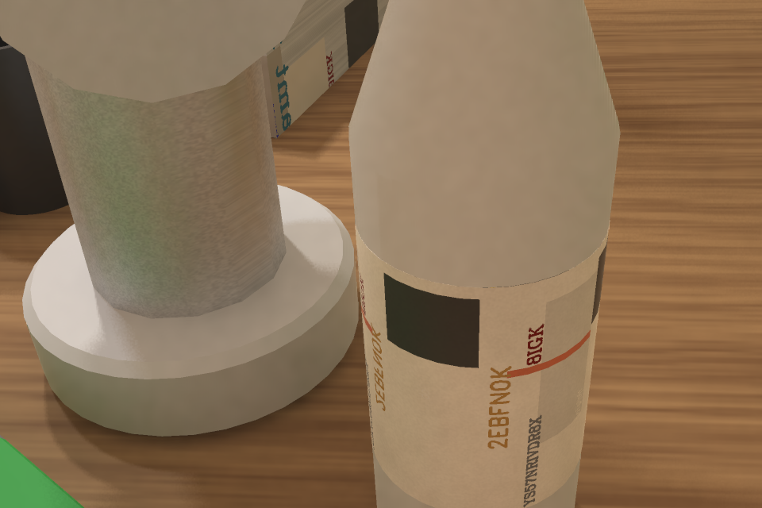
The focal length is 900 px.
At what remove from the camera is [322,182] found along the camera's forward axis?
451 millimetres

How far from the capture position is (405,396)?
0.716ft

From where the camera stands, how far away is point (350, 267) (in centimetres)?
33.8

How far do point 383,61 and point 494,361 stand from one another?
7.1 cm

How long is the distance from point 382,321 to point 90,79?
0.103m

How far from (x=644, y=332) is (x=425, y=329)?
0.572 feet

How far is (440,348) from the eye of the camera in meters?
0.202

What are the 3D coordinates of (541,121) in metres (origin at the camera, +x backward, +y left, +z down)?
(-0.173, -0.031, -0.026)

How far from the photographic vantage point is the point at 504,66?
0.555ft

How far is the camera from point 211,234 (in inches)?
11.76

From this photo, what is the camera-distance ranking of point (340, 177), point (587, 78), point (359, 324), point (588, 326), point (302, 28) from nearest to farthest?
point (587, 78) → point (588, 326) → point (359, 324) → point (340, 177) → point (302, 28)

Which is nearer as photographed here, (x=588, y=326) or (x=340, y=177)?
(x=588, y=326)

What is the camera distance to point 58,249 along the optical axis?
1.152ft

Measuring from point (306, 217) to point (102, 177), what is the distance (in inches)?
3.87

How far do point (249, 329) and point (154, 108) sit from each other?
0.272 feet

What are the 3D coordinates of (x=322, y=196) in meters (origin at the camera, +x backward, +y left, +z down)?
(-0.440, 0.029, -0.028)

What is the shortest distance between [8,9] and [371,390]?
13.2 cm

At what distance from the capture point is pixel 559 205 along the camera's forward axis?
181mm

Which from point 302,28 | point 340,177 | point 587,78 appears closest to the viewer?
point 587,78

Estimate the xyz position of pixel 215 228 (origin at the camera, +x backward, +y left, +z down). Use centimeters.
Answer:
(-29.8, 5.5, -0.8)

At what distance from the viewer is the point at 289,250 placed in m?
0.343

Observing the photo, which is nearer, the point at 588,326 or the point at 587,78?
the point at 587,78

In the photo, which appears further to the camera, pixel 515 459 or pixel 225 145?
pixel 225 145
